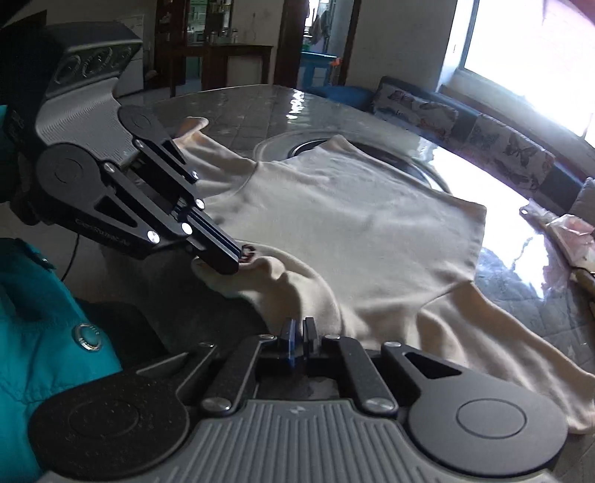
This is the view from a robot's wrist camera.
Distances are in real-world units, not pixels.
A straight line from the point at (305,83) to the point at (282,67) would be 777 millimeters long.
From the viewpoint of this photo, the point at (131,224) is 130 millimeters away.
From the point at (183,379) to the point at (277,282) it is 125 millimeters.
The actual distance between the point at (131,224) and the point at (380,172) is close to 366 millimeters.
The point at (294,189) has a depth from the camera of 316 millimeters.
